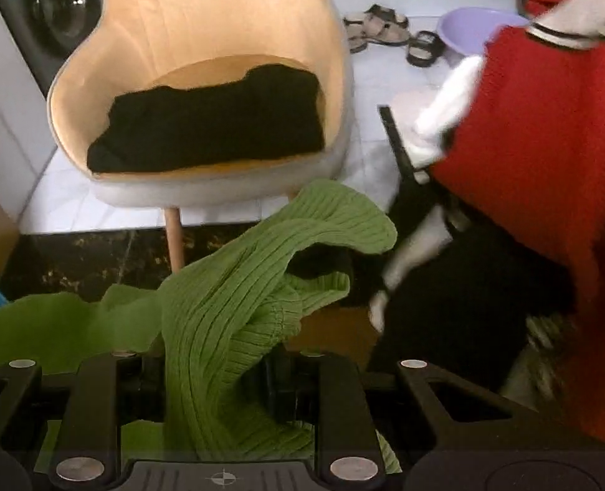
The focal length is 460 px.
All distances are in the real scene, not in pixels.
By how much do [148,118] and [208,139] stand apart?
153mm

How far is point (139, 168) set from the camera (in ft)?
2.615

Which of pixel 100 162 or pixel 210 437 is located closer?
pixel 210 437

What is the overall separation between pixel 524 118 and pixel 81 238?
123.9cm

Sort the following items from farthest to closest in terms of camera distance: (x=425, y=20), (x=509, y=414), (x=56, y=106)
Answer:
(x=425, y=20), (x=56, y=106), (x=509, y=414)

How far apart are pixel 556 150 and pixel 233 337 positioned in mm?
332

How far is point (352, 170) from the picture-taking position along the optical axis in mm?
1393

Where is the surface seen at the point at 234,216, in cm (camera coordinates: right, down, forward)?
(-17.5, -7.5, 121.2)

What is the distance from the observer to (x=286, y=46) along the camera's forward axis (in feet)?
3.195

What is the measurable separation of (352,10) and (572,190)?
1880 mm

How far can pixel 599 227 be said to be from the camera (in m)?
0.287

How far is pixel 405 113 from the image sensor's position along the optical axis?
73.5cm

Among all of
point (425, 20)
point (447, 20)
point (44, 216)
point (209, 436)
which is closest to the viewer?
point (209, 436)

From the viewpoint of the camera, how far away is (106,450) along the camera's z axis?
0.196 feet

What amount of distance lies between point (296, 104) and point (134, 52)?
0.431m

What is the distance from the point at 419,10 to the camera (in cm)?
187.8

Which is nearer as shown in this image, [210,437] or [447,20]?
[210,437]

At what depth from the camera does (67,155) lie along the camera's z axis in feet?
2.618

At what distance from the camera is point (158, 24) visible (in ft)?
3.171

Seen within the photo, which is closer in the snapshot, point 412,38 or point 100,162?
point 100,162

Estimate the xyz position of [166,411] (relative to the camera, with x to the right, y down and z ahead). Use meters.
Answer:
(-0.030, 0.038, 0.099)

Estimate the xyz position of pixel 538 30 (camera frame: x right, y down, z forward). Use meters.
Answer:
(0.231, -0.193, 0.371)

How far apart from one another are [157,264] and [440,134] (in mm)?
827
